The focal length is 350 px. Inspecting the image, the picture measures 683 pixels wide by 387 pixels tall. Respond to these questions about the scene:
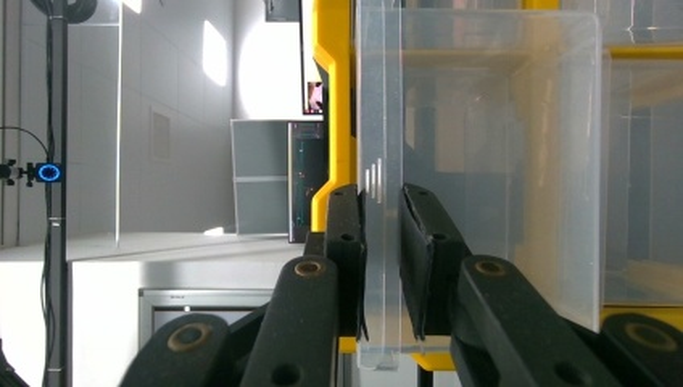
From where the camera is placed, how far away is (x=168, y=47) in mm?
3048

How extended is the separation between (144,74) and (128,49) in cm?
21.0

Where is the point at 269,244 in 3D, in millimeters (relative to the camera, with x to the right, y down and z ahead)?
(-355, 259, 1753)

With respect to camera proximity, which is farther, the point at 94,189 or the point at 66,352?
the point at 94,189

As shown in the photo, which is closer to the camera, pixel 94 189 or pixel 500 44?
pixel 500 44

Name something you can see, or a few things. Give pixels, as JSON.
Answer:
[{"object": "see-through plastic drawer", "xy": [484, 162]}]

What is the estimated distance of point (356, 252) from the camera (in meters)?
0.077

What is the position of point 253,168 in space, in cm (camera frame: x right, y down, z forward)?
(-47.4, -13.2, 190.5)

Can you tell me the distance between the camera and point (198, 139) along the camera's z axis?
131.43 inches

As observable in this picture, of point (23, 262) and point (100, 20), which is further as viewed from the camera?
point (100, 20)

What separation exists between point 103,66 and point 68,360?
1908mm

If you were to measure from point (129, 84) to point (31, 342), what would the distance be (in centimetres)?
189.7

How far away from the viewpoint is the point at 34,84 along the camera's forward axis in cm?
188.4

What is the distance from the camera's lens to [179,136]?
3.079 meters

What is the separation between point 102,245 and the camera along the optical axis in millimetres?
1697

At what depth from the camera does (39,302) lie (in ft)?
4.394

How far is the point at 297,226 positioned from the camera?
1.644 meters

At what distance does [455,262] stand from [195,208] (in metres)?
3.416
